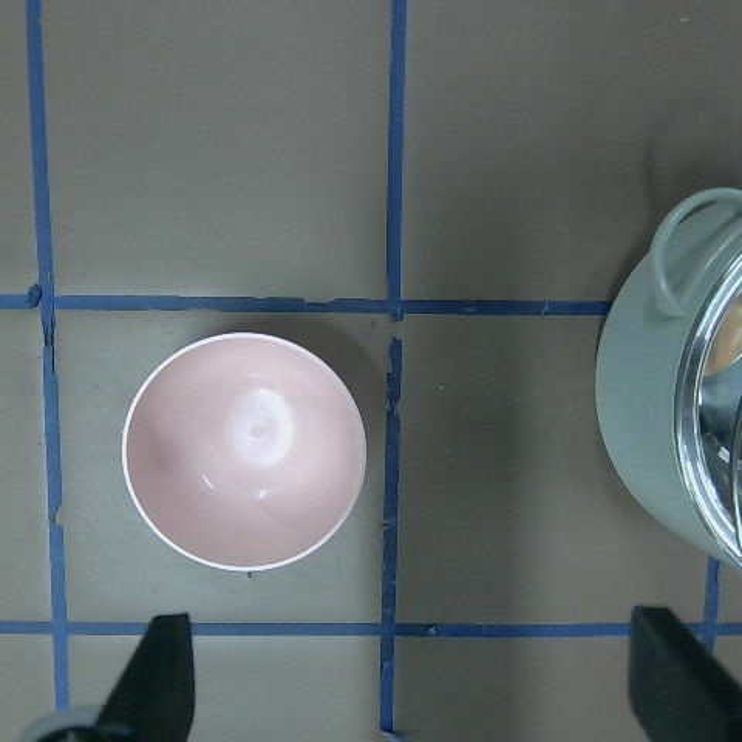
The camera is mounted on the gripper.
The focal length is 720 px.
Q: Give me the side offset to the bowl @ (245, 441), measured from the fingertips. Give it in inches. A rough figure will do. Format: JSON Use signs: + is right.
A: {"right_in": -3}
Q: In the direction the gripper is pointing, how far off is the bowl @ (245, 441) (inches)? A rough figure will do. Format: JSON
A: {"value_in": 13}
